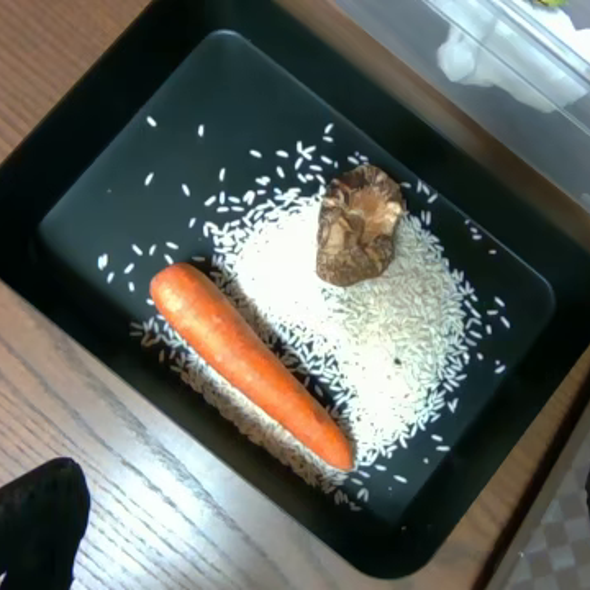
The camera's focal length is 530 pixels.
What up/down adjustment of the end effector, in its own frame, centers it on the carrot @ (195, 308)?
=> It's 4.5 centimeters down in the gripper's frame.
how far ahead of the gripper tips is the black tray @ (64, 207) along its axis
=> About 20.5 centimeters, forward only.
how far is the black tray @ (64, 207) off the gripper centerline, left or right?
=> About 14.7 centimeters to the left.
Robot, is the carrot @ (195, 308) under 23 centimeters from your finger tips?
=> yes
